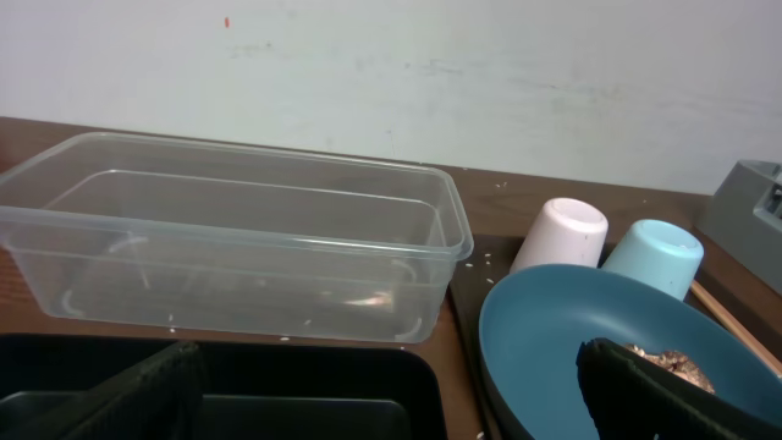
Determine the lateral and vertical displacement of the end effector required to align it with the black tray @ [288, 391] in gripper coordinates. left by 6.7 cm, down by 14.0 cm
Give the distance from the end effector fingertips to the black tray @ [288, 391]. 19.0 cm
